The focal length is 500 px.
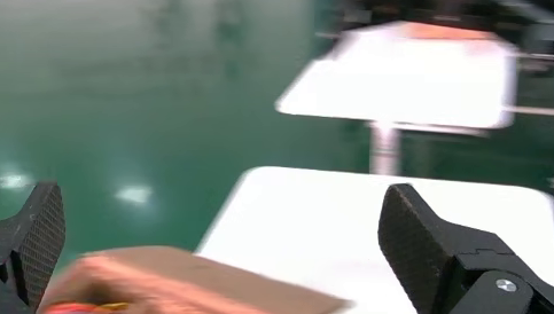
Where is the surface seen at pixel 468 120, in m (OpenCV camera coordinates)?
(0.458, -0.086, 1.308)

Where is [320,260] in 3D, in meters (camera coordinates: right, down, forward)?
(0.073, 0.183, 0.895)

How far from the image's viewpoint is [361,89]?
5.069ft

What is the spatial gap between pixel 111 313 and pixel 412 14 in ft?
1.233

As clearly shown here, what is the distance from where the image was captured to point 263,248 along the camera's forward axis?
93.2 centimetres

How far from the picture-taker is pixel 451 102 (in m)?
1.401

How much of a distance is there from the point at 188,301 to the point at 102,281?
120 millimetres

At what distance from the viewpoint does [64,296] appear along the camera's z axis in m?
0.495

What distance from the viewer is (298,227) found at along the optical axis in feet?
3.206

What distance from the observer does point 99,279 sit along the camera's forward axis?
0.521 m

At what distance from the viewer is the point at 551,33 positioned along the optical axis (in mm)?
311

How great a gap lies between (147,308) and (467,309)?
43.1 cm

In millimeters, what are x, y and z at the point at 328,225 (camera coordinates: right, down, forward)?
(94, 131, 976)

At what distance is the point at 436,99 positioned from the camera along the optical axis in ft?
4.696

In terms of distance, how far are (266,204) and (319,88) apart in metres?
0.644

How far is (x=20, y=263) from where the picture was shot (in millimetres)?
111
